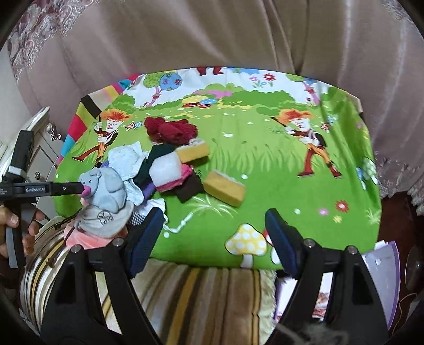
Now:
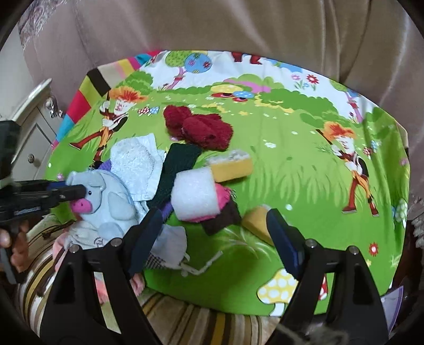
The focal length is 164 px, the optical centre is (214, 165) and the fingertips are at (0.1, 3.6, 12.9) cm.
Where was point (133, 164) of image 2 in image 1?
[124, 158]
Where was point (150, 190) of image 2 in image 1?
[134, 171]
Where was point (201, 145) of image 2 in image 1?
[173, 142]
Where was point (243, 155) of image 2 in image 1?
[200, 141]
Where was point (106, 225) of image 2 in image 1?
[104, 198]
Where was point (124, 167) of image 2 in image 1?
[117, 161]
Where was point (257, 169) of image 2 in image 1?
[217, 153]
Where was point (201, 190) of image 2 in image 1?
[170, 166]
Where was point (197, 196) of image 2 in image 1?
[167, 170]
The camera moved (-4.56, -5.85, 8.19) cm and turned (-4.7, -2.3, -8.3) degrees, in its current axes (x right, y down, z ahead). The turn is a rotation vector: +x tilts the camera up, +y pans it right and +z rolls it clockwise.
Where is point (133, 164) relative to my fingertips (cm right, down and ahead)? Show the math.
Same point in image 1: (124, 158)
Lens distortion: too large to triangulate
Depth ≈ 19.9 cm
Right of the camera ≈ -10.7 cm
Down from the camera ≈ -0.2 cm
Offset = (right, down, depth) − fingertips = (-10.7, -0.2, 19.9) − (0.1, 3.6, 12.9) = (-10.8, -3.8, 7.0) cm
Between the fingers? no
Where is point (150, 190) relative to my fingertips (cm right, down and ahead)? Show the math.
Same point in image 1: (134, 171)
Lens distortion: small
Without the rotation = (134, 171) rotated by (4.7, 2.3, 8.3) degrees = (143, 147)
Parallax in y = 147 − 190 = -43 px
Pixels from centre = 147 − 165 = -18 px
Depth = (focal length × move down − pixels from centre × move ahead) ÷ parallax = (164 × (-5.85) − (-18) × 8.19) ÷ (-43) = (-959.4 − (-147.42)) ÷ (-43) = -811.98 ÷ (-43) = 18.9 cm
Right of the camera ≈ -7.9 cm
Down from the camera ≈ 3.1 cm
Offset = (right, down, depth) − fingertips = (-7.9, 3.1, 18.9) − (0.1, 3.6, 12.9) = (-8.0, -0.5, 6.0) cm
Between the fingers? no
